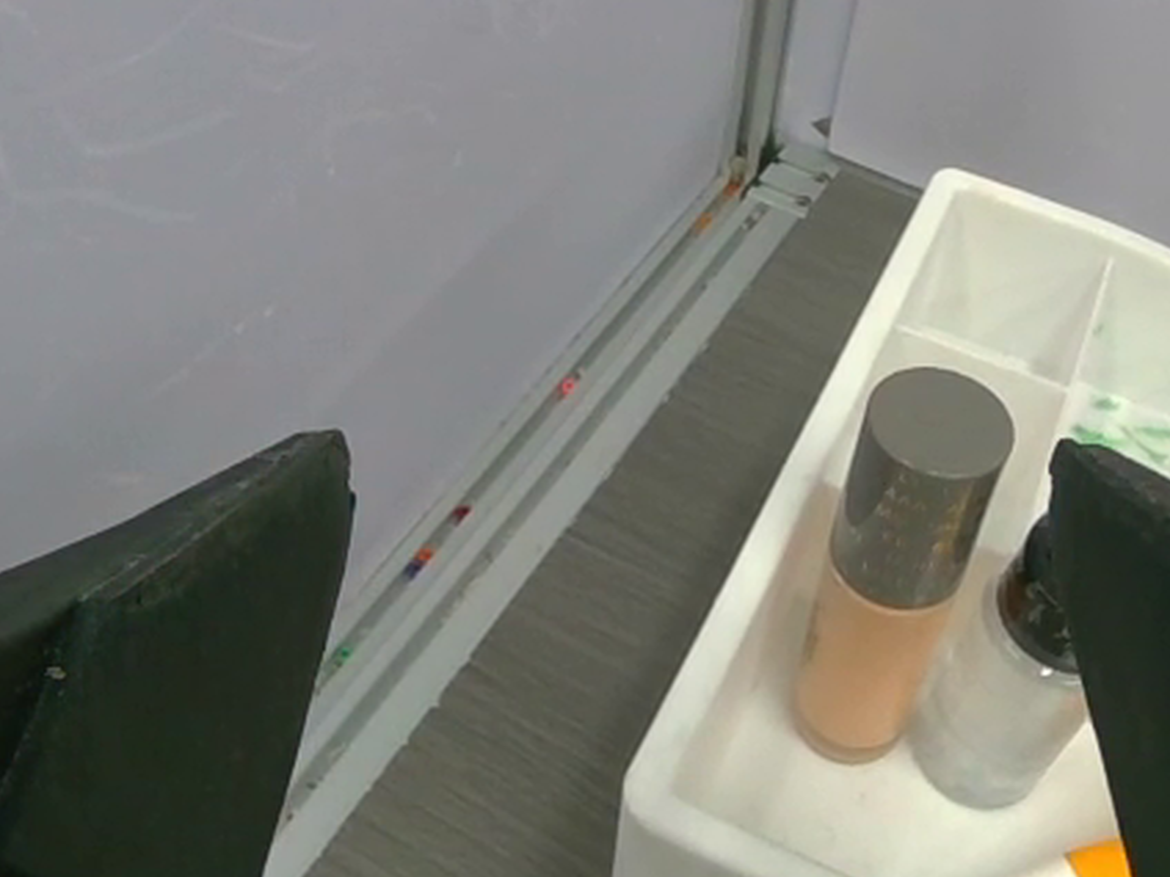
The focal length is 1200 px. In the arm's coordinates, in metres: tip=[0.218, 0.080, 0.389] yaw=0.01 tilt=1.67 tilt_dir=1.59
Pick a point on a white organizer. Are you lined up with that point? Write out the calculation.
White organizer: at (801, 814)
Where the gripper would land if it went straight down: (644, 851)
Offset right in the picture: about 0.040 m
Offset up in the picture: about 0.032 m
Picture right, in the arm's axes = (cos(yaw), sin(yaw)) = (cos(0.01), sin(0.01)) = (1.000, 0.010)
Picture up, in the arm's axes = (-sin(yaw), cos(yaw)) = (-0.010, 1.000)
Move = offset right * picture right + offset up * picture up = 0.040 * (1.000, 0.010) + 0.032 * (-0.010, 1.000) = (0.040, 0.032) m
New position = tip + move = (0.218, 0.080) + (0.040, 0.032) = (0.258, 0.112) m
Distance to move = sqrt(0.040^2 + 0.032^2) = 0.051 m
Lined up (within 0.02 m)? 0.051 >= 0.02, so no
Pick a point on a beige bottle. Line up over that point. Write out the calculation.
Beige bottle: at (934, 442)
Where the gripper would land if it went straight down: (644, 851)
Offset right in the picture: about 0.051 m
Offset up in the picture: about 0.056 m
Picture right, in the arm's axes = (cos(yaw), sin(yaw)) = (cos(0.01), sin(0.01)) = (1.000, 0.010)
Picture up, in the arm's axes = (-sin(yaw), cos(yaw)) = (-0.010, 1.000)
Move = offset right * picture right + offset up * picture up = 0.051 * (1.000, 0.010) + 0.056 * (-0.010, 1.000) = (0.050, 0.057) m
New position = tip + move = (0.218, 0.080) + (0.050, 0.057) = (0.268, 0.137) m
Distance to move = sqrt(0.050^2 + 0.057^2) = 0.076 m
Lined up to begin with (within 0.02 m)? 0.076 >= 0.02, so no
